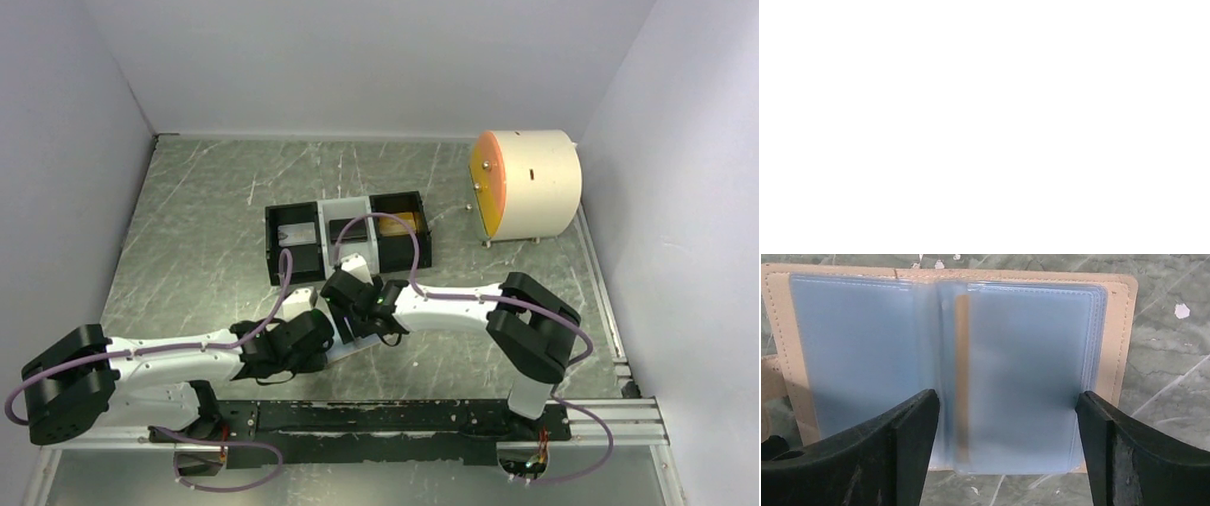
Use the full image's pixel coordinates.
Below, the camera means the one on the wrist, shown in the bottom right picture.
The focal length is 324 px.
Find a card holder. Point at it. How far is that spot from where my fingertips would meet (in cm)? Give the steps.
Where the fingertips would meet: at (1013, 394), depth ≈ 14.9 cm
Card holder: at (949, 369), depth ≈ 15.0 cm
Forward = object depth − fingertip depth = 15.0 − 14.9 = 0.1 cm
Right of the fingertips ≈ -3.0 cm
Down from the fingertips ≈ -1.1 cm
Distance = √(forward² + right² + down²) = √(0.1² + (-3.0)² + (-1.1)²) = 3.2 cm
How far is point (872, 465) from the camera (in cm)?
8.3
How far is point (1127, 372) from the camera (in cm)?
15.7
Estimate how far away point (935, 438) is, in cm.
16.4
